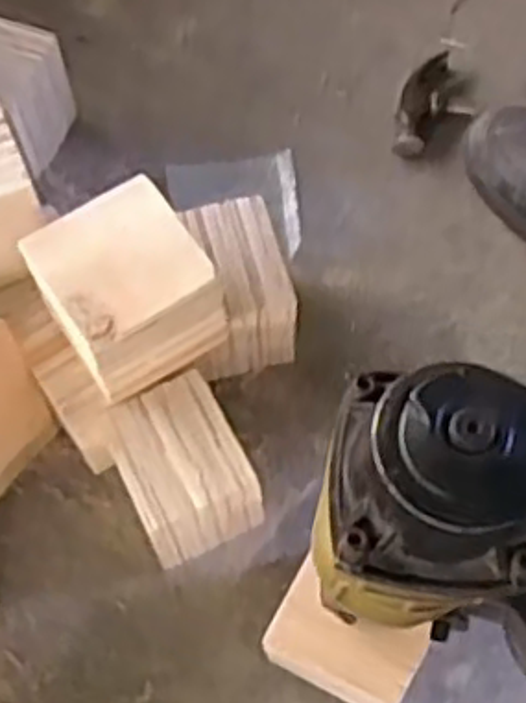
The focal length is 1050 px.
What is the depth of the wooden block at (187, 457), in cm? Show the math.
Endpoints: (143, 392), (220, 547)
True size: about 12.0 cm
Size in the image = sqrt((220 - 143)^2 + (547 - 392)^2) = 173 px
Distance from the camera = focal length * true size / size in the image = 1050 * 12.0 / 173 = 72.8 cm
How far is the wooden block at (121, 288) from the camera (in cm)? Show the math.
Endpoints: (85, 203), (180, 370)
True size: about 12.4 cm
Size in the image = sqrt((180 - 85)^2 + (370 - 203)^2) = 192 px
Distance from the camera = focal length * true size / size in the image = 1050 * 12.4 / 192 = 67.8 cm
